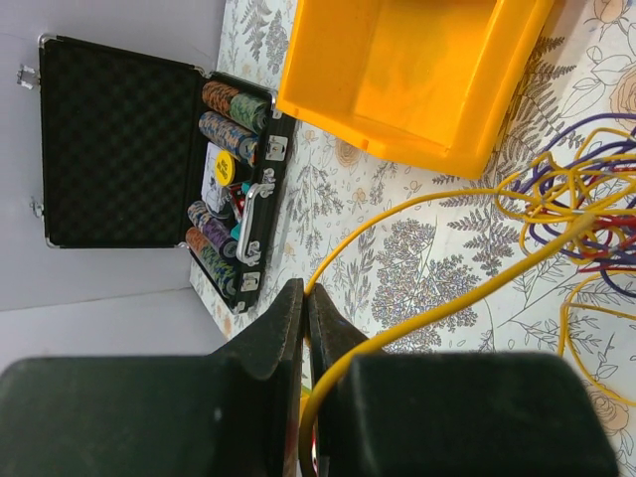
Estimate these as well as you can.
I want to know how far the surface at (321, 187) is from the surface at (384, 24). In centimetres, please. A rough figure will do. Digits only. 17
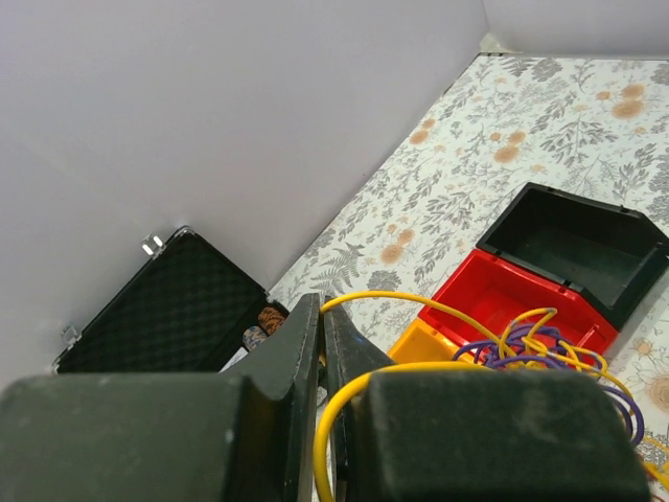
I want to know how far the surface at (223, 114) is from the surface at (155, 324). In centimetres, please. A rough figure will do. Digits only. 36
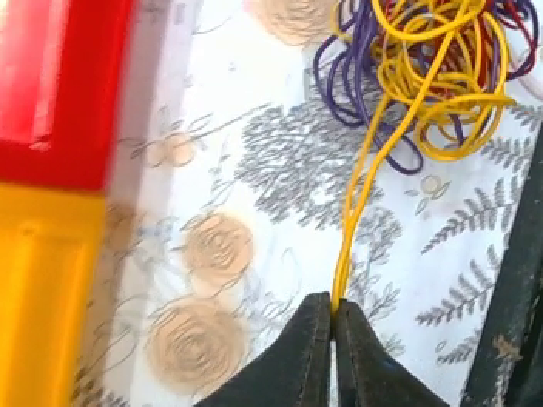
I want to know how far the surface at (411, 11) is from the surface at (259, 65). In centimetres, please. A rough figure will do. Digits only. 6
